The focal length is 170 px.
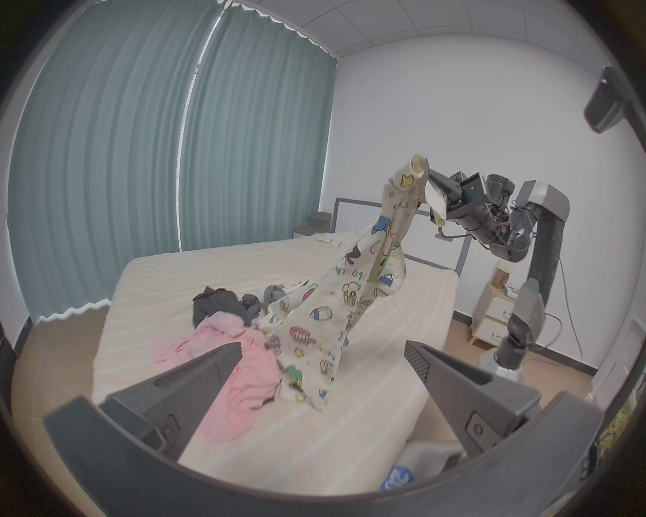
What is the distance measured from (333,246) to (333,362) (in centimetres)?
130.5

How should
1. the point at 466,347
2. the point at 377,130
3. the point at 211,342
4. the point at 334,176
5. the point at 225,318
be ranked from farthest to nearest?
1. the point at 334,176
2. the point at 377,130
3. the point at 466,347
4. the point at 225,318
5. the point at 211,342

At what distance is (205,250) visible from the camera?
3.626ft

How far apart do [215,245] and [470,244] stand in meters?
2.206

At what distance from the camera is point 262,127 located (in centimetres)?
136.0

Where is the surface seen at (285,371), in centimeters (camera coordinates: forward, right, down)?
(35.5, -8.3, 26.2)

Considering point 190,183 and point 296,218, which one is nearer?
point 190,183

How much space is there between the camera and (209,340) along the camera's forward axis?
0.328m

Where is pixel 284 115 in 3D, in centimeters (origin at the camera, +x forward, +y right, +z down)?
(145.7, -38.5, -147.6)

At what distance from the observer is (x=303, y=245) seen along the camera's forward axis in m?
1.513

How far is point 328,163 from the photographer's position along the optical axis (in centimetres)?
204.1

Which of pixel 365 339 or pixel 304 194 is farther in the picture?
pixel 304 194

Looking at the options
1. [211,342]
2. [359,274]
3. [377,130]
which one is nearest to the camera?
[359,274]

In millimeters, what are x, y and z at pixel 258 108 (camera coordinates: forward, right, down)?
(1248, -589, -1400)

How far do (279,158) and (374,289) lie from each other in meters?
1.809

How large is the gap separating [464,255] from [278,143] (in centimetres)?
202.0

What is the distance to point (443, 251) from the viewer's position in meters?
1.316

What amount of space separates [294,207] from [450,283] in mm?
1774

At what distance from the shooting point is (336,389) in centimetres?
34.7

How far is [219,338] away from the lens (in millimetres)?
336

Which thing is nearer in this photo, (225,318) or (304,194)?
(225,318)

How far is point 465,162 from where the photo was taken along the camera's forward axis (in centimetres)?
105.4

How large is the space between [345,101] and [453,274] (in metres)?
2.278
